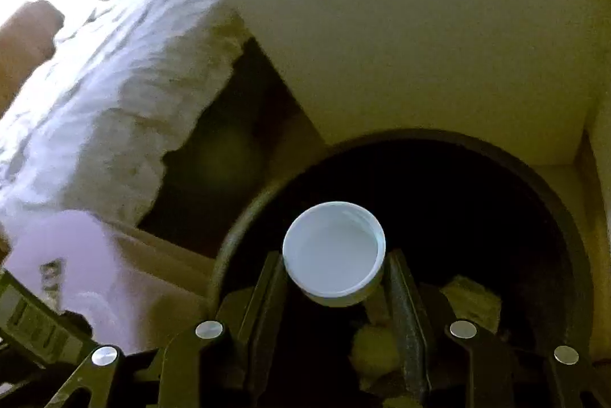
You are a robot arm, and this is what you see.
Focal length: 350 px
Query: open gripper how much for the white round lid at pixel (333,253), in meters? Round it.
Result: Around 0.03 meters across.
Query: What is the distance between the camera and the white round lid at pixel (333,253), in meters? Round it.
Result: About 0.12 meters.
